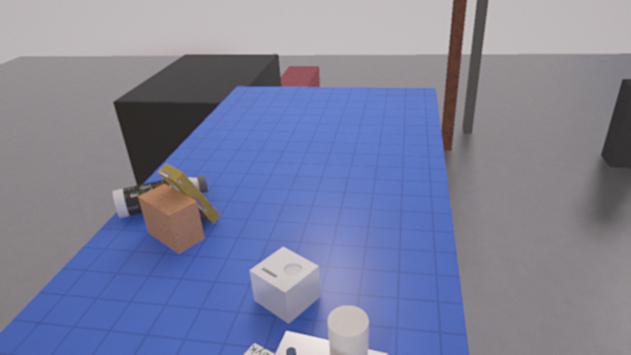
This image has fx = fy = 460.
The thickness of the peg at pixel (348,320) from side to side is 3.4 cm.
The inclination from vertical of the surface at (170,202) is 90 deg.
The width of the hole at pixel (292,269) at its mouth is 2.2 cm.
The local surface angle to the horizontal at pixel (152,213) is 90 deg.
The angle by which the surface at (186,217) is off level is 90 deg.
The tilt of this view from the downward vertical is 60 deg.
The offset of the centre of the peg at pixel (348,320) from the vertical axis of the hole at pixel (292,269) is 15.8 cm.
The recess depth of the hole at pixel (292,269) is 0.4 cm.
